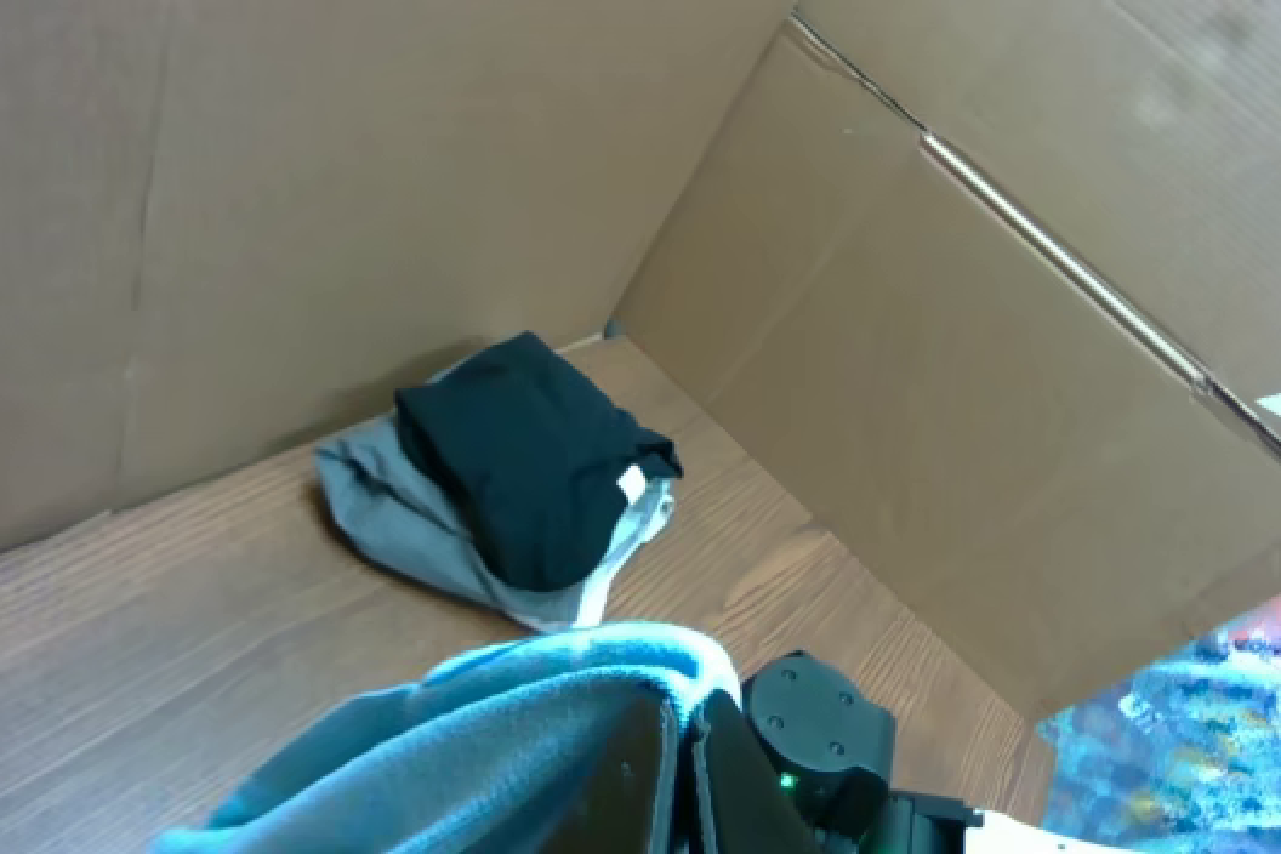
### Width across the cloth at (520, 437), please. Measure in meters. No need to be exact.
0.20

